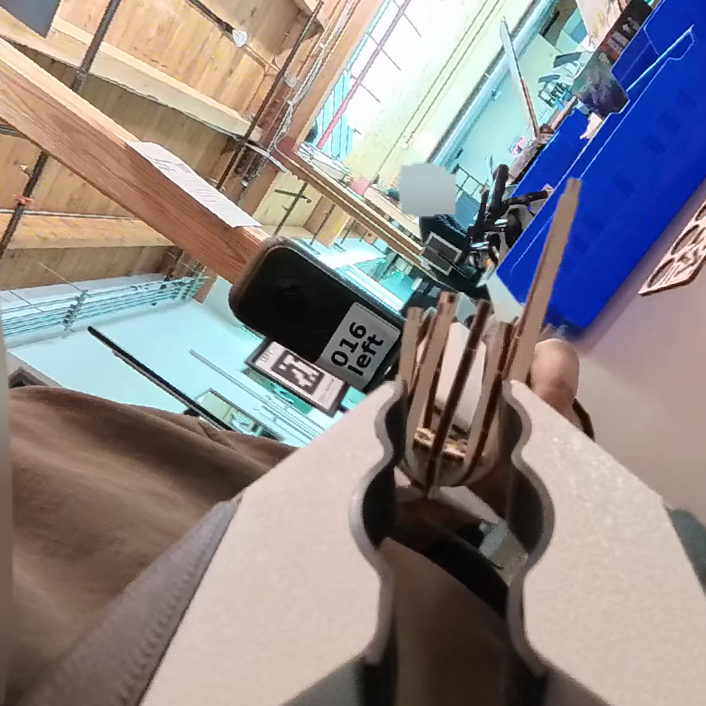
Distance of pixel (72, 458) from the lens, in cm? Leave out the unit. 33.5
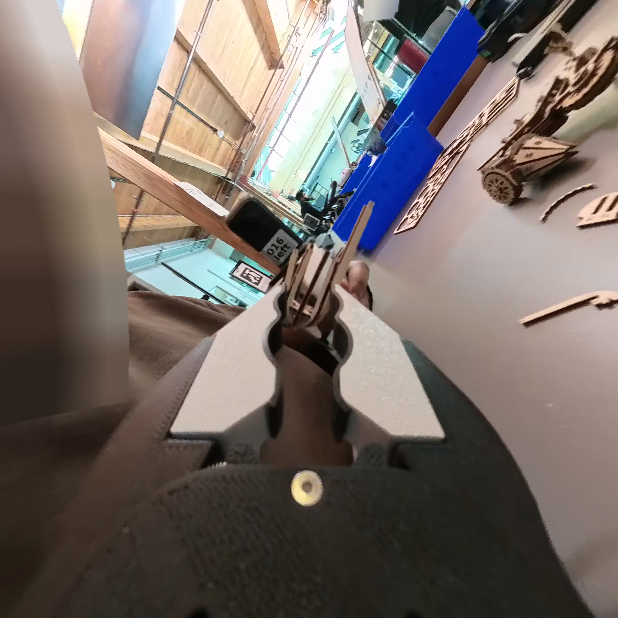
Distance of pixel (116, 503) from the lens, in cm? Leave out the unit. 5.1
